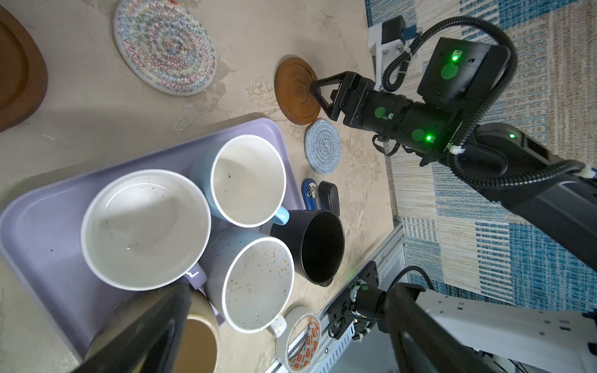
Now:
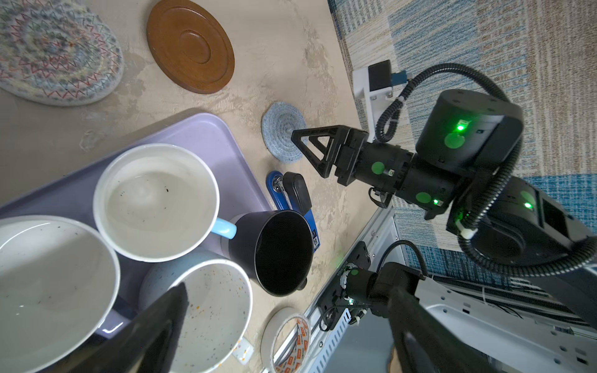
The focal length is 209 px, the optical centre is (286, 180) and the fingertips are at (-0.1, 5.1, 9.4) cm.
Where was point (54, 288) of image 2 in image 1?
[141, 237]
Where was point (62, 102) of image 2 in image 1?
[171, 91]
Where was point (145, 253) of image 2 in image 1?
[231, 216]
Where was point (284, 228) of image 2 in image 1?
[324, 225]
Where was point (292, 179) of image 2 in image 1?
[327, 188]
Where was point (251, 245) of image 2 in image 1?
[299, 233]
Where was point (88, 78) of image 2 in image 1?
[191, 76]
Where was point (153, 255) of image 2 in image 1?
[236, 219]
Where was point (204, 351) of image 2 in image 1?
[249, 316]
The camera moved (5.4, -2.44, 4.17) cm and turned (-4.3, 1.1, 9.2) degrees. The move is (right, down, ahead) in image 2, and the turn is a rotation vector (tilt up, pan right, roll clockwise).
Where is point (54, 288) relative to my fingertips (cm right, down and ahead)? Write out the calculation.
Same point in image 1: (141, 237)
Lens distortion: small
Without the rotation = (141, 237) rotated by (4.3, -1.1, -9.2) degrees = (148, 244)
Shift in x = 148 - 54 = 94 px
Pixels from centre = 148 - 286 = -138 px
Depth = (focal length * move right - pixels from centre * move ahead) / shift = (209 * 5.4 - (-138) * 4.17) / 94 = (1128.6 - (-575.46)) / 94 = 1704.06 / 94 = 18.1 cm
Right of the camera: about -20.2 cm
Down from the camera: about 8.9 cm
From the fingertips = (right, down, depth) - fingertips = (-20.2, 8.9, 18.1) - (-0.1, 5.1, 9.4) = (-20.1, 3.8, 8.7) cm
If I closed now, would that point be between the fingertips? no
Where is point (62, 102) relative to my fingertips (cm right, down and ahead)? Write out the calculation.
Same point in image 1: (171, 91)
Lens distortion: small
Without the rotation = (171, 91) rotated by (4.3, -1.1, -9.2) degrees = (147, 92)
Shift in x = 147 - 62 = 85 px
Pixels from centre = 147 - 286 = -139 px
Depth = (focal length * move right - pixels from centre * move ahead) / shift = (209 * 5.4 - (-139) * 4.17) / 85 = (1128.6 - (-579.63)) / 85 = 1708.23 / 85 = 20.1 cm
Right of the camera: about -21.7 cm
Down from the camera: about -7.0 cm
From the fingertips = (right, down, depth) - fingertips = (-21.7, -7.0, 20.1) - (-0.1, 5.1, 9.4) = (-21.6, -12.1, 10.7) cm
If I closed now, would that point be between the fingertips? no
